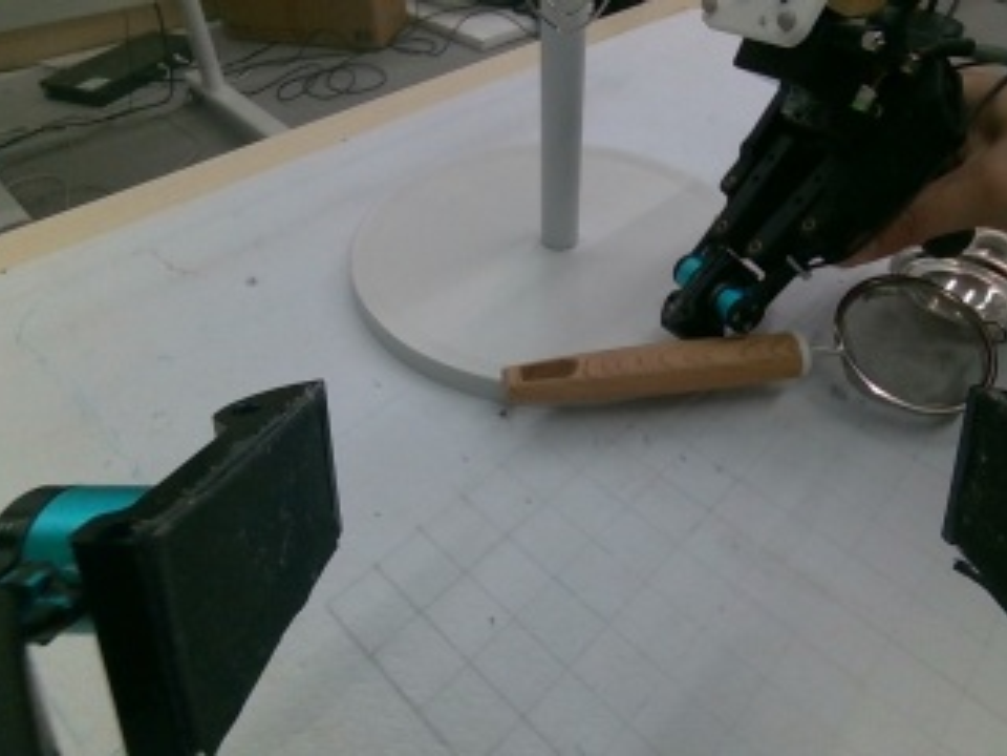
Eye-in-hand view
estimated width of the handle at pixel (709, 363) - 0.8 in.
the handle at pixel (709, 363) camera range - 10.6 in.
